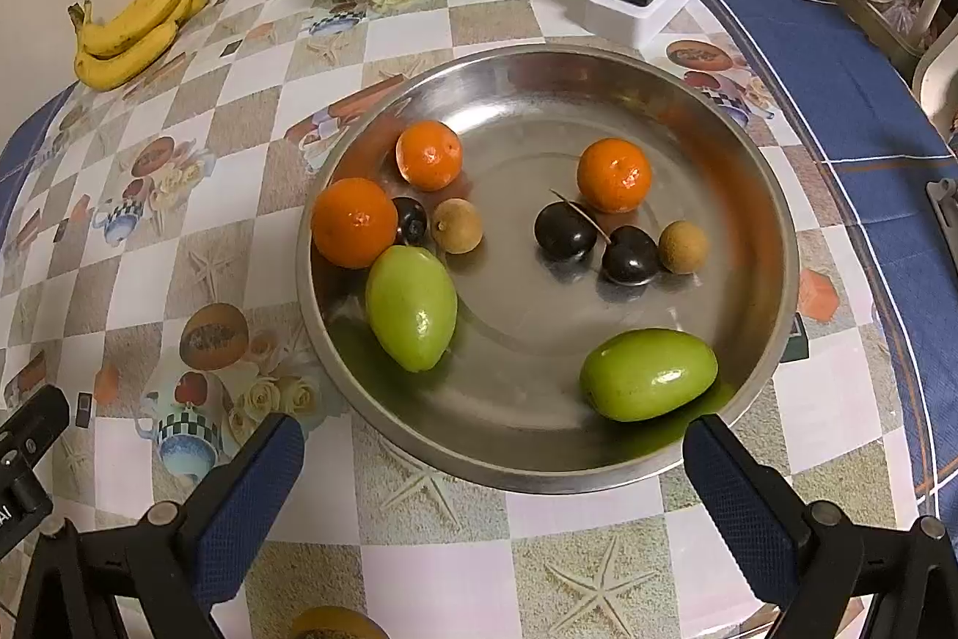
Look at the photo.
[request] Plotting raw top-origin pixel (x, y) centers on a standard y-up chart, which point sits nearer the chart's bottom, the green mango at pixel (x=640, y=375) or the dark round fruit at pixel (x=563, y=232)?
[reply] the dark round fruit
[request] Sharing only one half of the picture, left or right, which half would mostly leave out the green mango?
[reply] left
